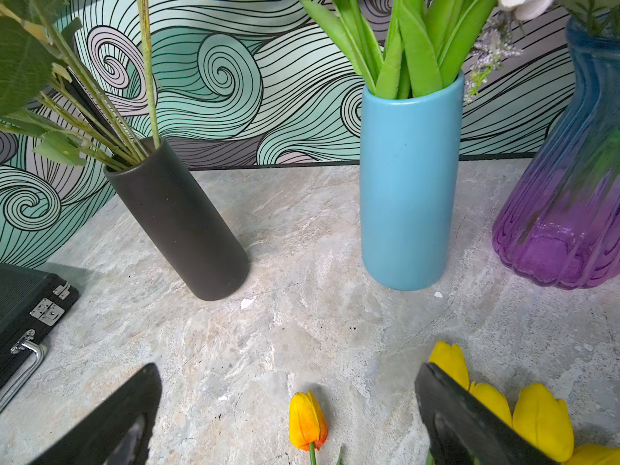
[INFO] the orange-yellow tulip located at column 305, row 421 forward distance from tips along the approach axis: 8 cm.
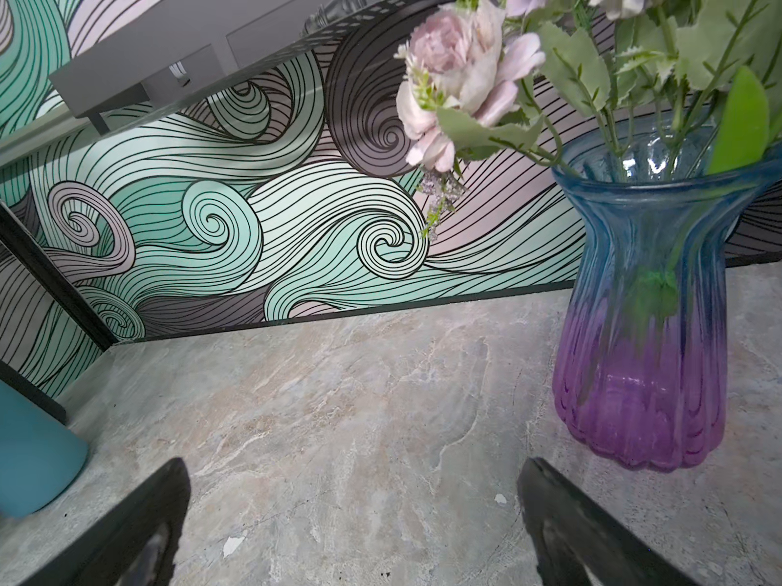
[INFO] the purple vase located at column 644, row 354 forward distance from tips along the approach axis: 12 cm.
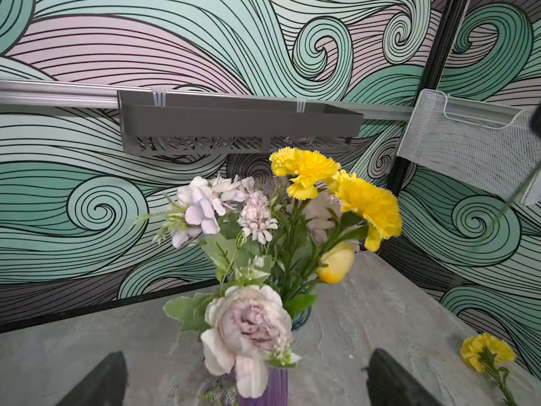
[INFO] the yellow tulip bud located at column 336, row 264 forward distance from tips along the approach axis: 16 cm.
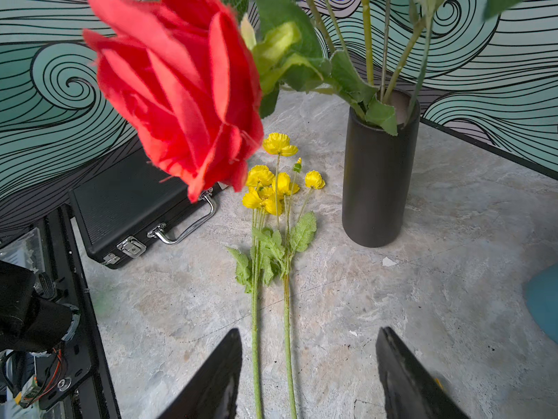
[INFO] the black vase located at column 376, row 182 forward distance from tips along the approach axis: 20 cm.
